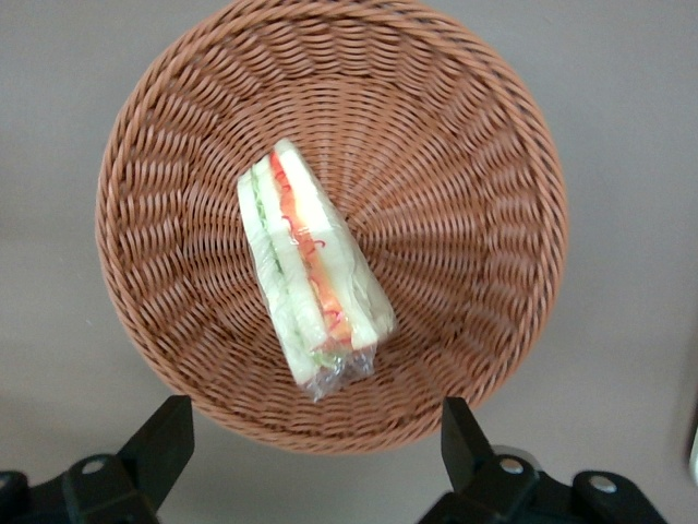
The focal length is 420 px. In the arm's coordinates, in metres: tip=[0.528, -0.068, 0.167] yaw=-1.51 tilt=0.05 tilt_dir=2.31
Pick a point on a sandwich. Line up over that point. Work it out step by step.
Sandwich: pixel (312, 277)
Where the gripper would land: (331, 350)
Error right in the picture ≈ -0.011 m
Error up in the picture ≈ 0.035 m
Picture right, in the arm's axes = (cos(yaw), sin(yaw)) = (cos(-1.51), sin(-1.51)) = (0.061, -0.998)
Picture up, in the arm's axes = (-sin(yaw), cos(yaw)) = (0.998, 0.061)
Move = error right * picture right + error up * picture up = -0.011 * (0.061, -0.998) + 0.035 * (0.998, 0.061) = (0.034, 0.013) m
Target = tip + move = (0.528, -0.068) + (0.034, 0.013) = (0.562, -0.055) m
Distance to move = sqrt(0.034^2 + 0.013^2) = 0.036 m
Lined up before moving (within 0.02 m)? 0.036 >= 0.02, so no
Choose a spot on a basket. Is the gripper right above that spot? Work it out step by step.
Basket: pixel (470, 198)
Where the gripper would land: (331, 350)
Error right in the picture ≈ 0.090 m
Error up in the picture ≈ 0.073 m
Picture right, in the arm's axes = (cos(yaw), sin(yaw)) = (cos(-1.51), sin(-1.51)) = (0.061, -0.998)
Picture up, in the arm's axes = (-sin(yaw), cos(yaw)) = (0.998, 0.061)
Move = error right * picture right + error up * picture up = 0.090 * (0.061, -0.998) + 0.073 * (0.998, 0.061) = (0.078, -0.085) m
Target = tip + move = (0.528, -0.068) + (0.078, -0.085) = (0.606, -0.153) m
Distance to move = sqrt(0.078^2 + (-0.085)^2) = 0.115 m
Lined up (within 0.02 m)? 0.115 >= 0.02, so no
